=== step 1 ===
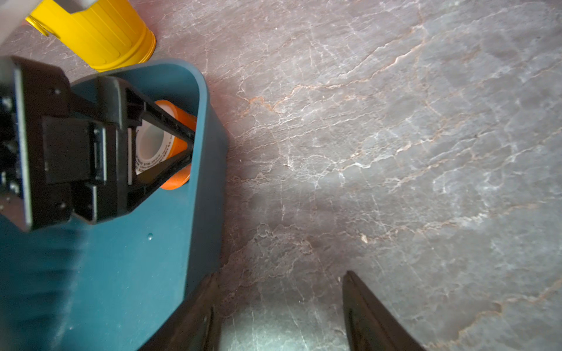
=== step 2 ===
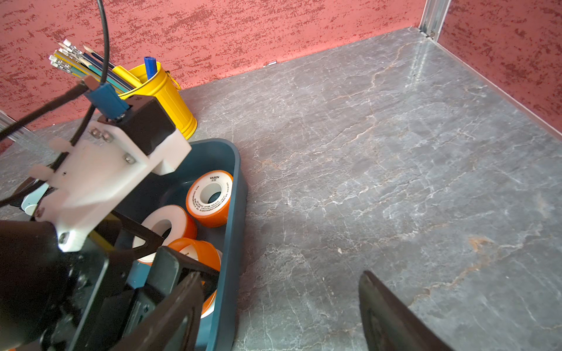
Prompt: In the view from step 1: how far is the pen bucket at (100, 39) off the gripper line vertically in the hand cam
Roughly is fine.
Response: up by 114 millimetres

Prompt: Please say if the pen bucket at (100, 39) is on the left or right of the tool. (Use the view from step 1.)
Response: left

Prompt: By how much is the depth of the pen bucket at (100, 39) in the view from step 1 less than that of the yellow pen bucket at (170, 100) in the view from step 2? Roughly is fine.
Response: 115 millimetres

